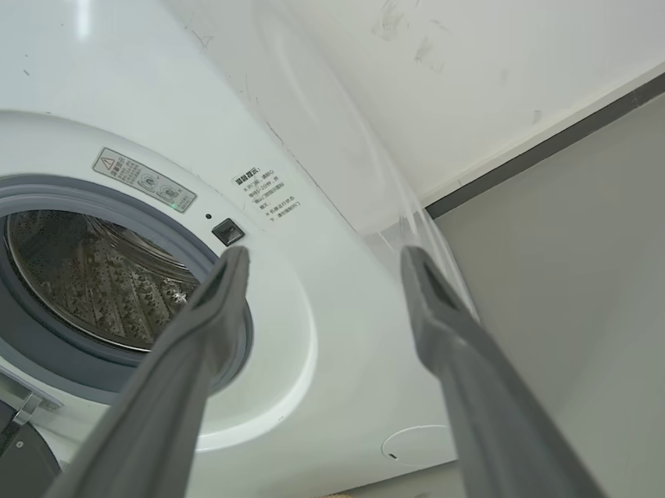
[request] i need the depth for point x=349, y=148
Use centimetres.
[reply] 48.4 centimetres.
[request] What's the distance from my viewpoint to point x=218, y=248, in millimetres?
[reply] 361 millimetres.
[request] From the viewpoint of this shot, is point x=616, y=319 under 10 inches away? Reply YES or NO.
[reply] NO.
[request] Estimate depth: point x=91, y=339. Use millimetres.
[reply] 564 millimetres.
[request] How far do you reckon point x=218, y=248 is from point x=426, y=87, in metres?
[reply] 0.669 metres.
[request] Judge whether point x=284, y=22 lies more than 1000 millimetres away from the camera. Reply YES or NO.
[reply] NO.
